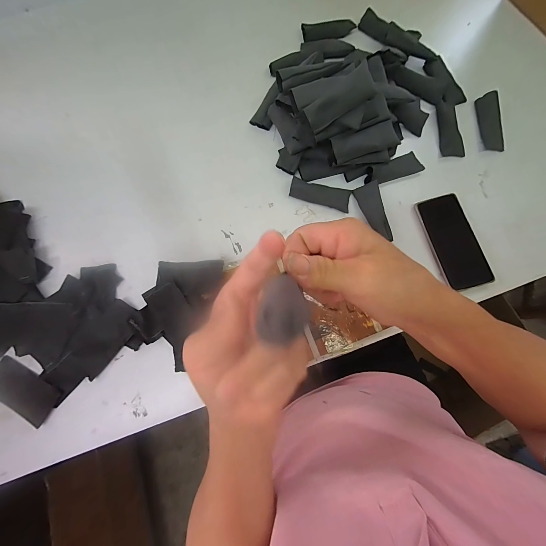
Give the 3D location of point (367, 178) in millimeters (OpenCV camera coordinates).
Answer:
(169, -169, 454)

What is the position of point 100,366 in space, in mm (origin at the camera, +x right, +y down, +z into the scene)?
(-266, 142, 417)

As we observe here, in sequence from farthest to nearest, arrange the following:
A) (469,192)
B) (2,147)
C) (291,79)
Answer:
(2,147)
(469,192)
(291,79)

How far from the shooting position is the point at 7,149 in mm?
533

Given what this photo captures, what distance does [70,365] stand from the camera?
41.4 centimetres

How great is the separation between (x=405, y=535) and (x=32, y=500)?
924 mm

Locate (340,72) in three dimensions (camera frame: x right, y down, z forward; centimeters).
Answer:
(11.4, -33.8, 42.6)

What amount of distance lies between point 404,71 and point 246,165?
0.343 m

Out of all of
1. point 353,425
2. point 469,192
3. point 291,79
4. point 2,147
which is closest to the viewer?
point 353,425

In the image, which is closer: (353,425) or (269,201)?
(353,425)

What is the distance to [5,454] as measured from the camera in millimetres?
407

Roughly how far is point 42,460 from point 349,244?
542mm

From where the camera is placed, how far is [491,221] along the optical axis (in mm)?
434

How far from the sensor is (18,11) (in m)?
0.575

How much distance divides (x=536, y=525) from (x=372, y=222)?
1.198 ft

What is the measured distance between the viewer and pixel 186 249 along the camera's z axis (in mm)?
447

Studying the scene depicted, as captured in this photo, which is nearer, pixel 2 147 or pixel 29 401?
pixel 29 401

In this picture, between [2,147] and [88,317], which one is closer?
[88,317]

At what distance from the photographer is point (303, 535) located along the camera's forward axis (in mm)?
202

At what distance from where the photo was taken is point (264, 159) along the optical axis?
0.476 m

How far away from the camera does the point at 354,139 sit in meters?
0.393

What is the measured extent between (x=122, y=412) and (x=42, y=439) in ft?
0.397

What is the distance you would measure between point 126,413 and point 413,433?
0.389 metres
